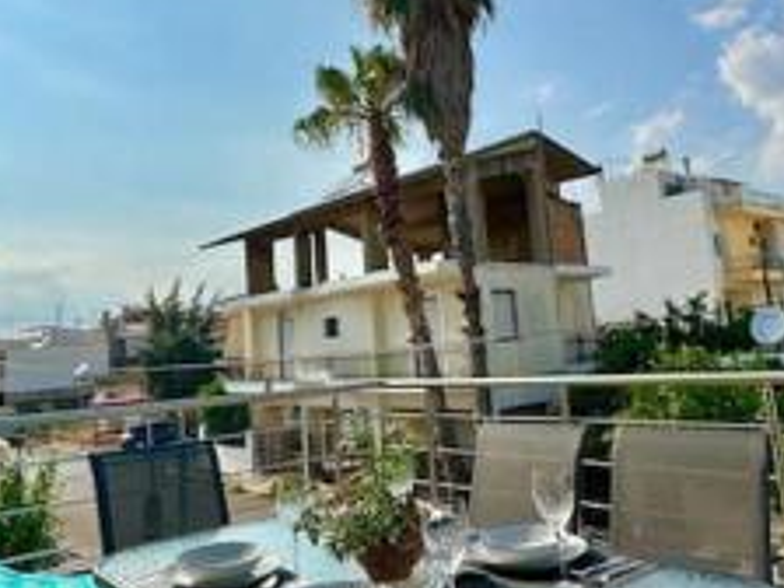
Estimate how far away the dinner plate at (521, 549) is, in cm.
177.7
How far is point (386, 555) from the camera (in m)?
1.599
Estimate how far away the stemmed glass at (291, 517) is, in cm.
199.8
